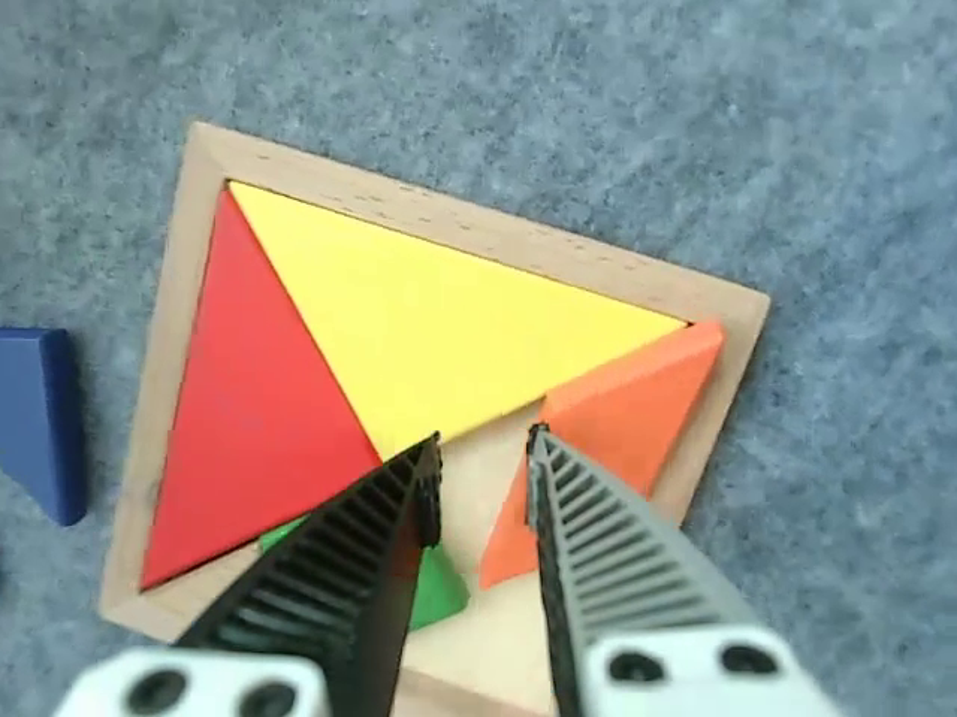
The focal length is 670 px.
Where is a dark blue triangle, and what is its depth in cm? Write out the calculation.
Position in the image: (41, 429)
Opposite edges: (43, 329), (43, 508)
Size in pixels = 508 - 329 = 179 px
True size ≈ 4.4 cm
Distance from the camera = focal length * true size / size in pixels = 670 * 4.4 / 179 = 16.5 cm
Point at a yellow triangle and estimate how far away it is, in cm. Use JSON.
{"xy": [437, 336], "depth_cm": 13.9}
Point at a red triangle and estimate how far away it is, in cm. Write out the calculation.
Position in the image: (266, 436)
Opposite edges: (181, 389), (361, 426)
Size in pixels = sqrt((361 - 181)^2 + (426 - 389)^2) = 184 px
True size ≈ 4.2 cm
Distance from the camera = focal length * true size / size in pixels = 670 * 4.2 / 184 = 15.3 cm
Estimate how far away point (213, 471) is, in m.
0.15
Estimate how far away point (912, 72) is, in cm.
12.6
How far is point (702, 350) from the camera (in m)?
0.13
